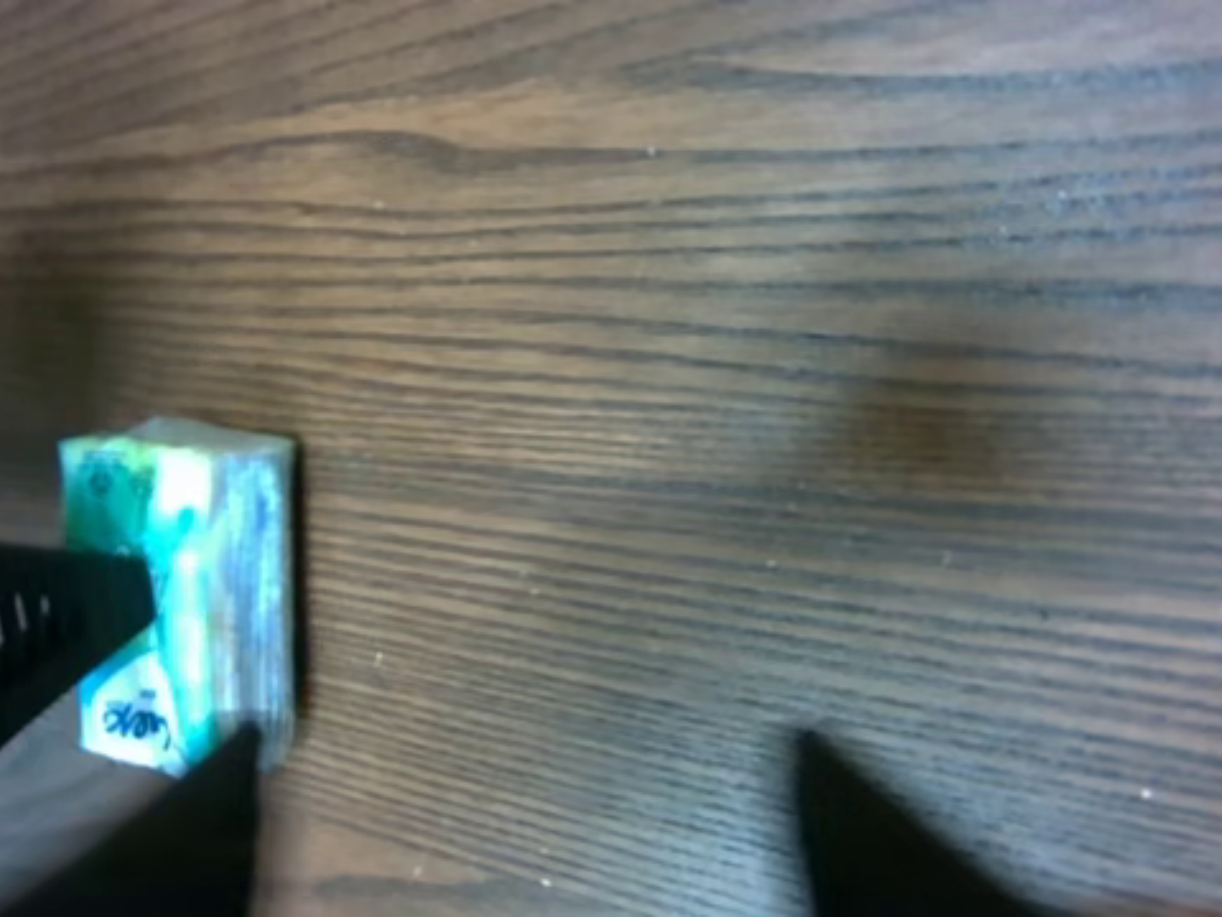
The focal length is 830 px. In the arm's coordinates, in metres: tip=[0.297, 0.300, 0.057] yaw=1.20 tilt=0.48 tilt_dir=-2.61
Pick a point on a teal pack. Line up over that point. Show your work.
Teal pack: at (179, 482)
Spot straight below the gripper: (682, 598)
Error right in the picture: about -0.103 m
Error up in the picture: about 0.018 m
Picture right, in the arm's axes = (cos(yaw), sin(yaw)) = (cos(1.20), sin(1.20)) = (0.362, 0.932)
Picture up, in the arm's axes = (-sin(yaw), cos(yaw)) = (-0.932, 0.362)
Move = error right * picture right + error up * picture up = -0.103 * (0.362, 0.932) + 0.018 * (-0.932, 0.362) = (-0.054, -0.089) m
New position = tip + move = (0.297, 0.300) + (-0.054, -0.089) = (0.243, 0.211) m
Length of the move = sqrt((-0.054)^2 + (-0.089)^2) = 0.104 m
Lined up before moving (within 0.02 m)? 0.104 >= 0.02, so no
